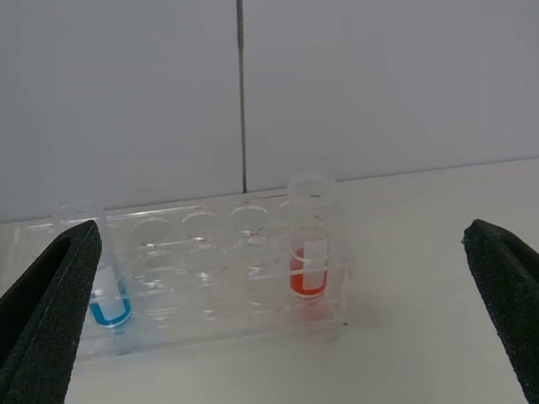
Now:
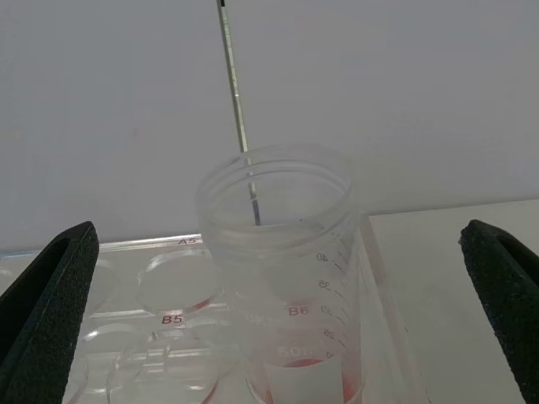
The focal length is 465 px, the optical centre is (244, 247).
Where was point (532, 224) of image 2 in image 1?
[393, 186]
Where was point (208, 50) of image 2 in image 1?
[229, 96]
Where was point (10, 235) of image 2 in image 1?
[86, 201]
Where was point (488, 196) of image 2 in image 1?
[371, 171]
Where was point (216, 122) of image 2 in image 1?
[228, 133]
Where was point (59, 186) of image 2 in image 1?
[127, 170]
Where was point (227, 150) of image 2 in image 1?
[232, 148]
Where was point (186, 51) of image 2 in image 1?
[216, 96]
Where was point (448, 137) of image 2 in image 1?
[350, 140]
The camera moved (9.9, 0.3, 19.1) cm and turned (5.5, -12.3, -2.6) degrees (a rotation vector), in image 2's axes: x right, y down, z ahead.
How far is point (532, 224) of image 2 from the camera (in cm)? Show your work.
In image 1: (393, 186)
Lens distortion: small
Without the rotation = (393, 186) rotated by (-5.5, 12.3, 2.6) degrees = (513, 237)
Disparity in x = 513 - 532 = -19 px
Pixels from centre = 513 - 244 = 269 px
Depth = (focal length * move right - pixels from centre * move ahead) / disparity = (465 * 9.9 - 269 * 19.1) / (-19) = (4603.5 - 5137.9) / (-19) = -534.4 / (-19) = 28.1 cm
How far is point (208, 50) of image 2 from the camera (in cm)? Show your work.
In image 1: (229, 96)
Lens distortion: small
Without the rotation = (229, 96) rotated by (-5.5, 12.3, 2.6) degrees = (335, 144)
Disparity in x = 335 - 208 = 127 px
Pixels from centre = 335 - 244 = 91 px
Depth = (focal length * move right - pixels from centre * move ahead) / disparity = (465 * 9.9 - 91 * 19.1) / 127 = (4603.5 - 1738.1) / 127 = 2865.4 / 127 = 22.6 cm
